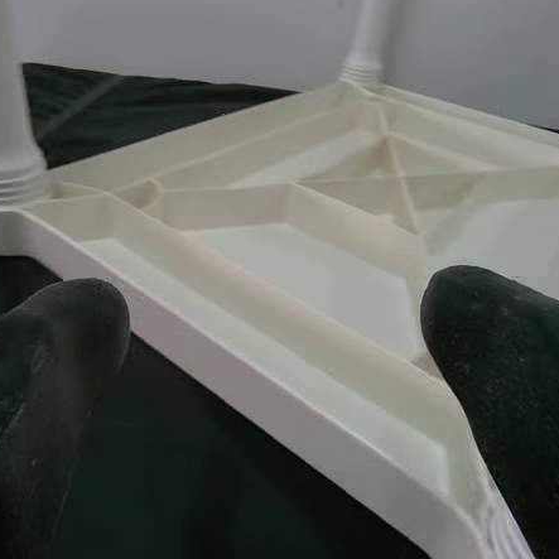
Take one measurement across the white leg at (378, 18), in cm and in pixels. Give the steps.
Physical span ≈ 3.5 cm
Edge pixels: (359, 15), (390, 21)
Span in the image = √((390 − 359)² + (21 − 15)²) = 32 px
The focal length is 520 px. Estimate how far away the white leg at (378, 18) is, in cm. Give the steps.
Depth = focal length × physical span / span in the image = 520 × 3.5 / 32 = 56.9 cm
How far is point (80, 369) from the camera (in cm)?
8.2
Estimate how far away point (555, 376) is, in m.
0.064
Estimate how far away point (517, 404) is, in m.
0.073
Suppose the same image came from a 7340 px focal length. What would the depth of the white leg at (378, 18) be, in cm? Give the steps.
Depth = focal length × physical span / span in the image = 7340 × 3.5 / 32 = 802.8 cm
